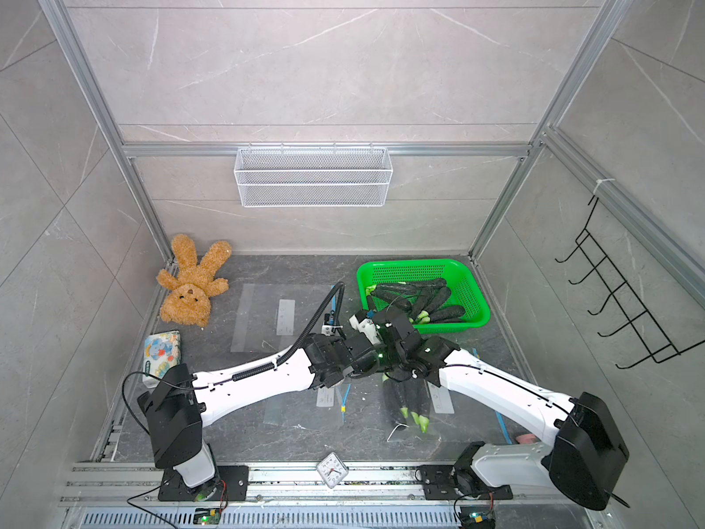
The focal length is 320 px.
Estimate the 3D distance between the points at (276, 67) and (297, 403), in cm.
86.1
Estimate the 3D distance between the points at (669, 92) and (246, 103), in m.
0.893
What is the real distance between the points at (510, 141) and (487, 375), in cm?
75.5
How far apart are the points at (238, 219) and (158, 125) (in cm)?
37.2
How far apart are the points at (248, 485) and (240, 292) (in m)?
0.580
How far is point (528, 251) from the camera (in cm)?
100.0
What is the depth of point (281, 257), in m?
1.223
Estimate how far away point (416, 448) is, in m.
0.807
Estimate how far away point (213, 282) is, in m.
1.067
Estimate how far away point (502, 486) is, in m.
0.613
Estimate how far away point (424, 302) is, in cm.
105.1
